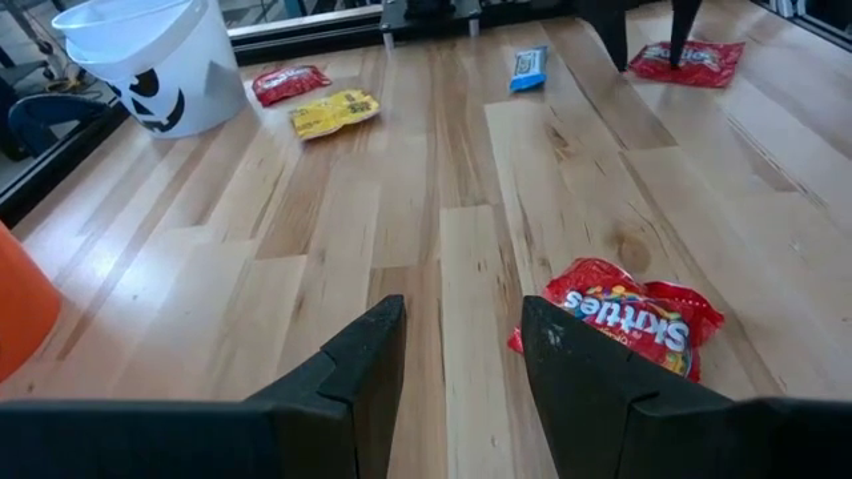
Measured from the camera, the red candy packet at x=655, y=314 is 197 mm away.
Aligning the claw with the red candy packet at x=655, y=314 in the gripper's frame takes 94 mm right and 43 mm down.
